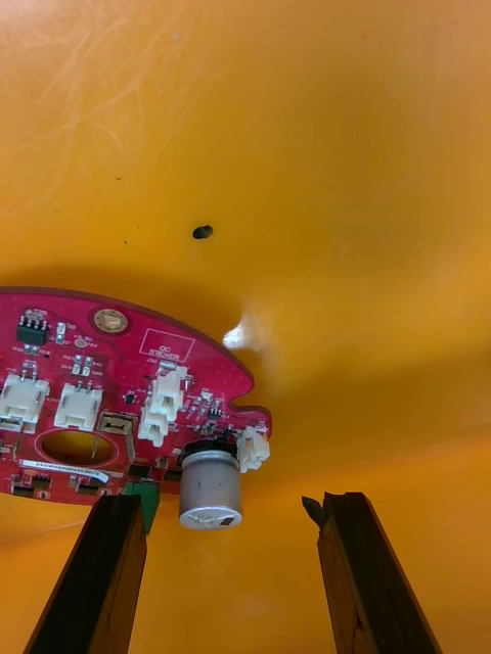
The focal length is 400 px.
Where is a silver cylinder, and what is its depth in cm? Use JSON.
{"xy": [210, 488], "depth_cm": 9.6}
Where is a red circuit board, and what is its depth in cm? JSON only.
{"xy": [125, 369], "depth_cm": 8.3}
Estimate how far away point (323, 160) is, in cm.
7.7
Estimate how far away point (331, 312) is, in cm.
9.7
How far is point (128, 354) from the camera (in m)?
0.081
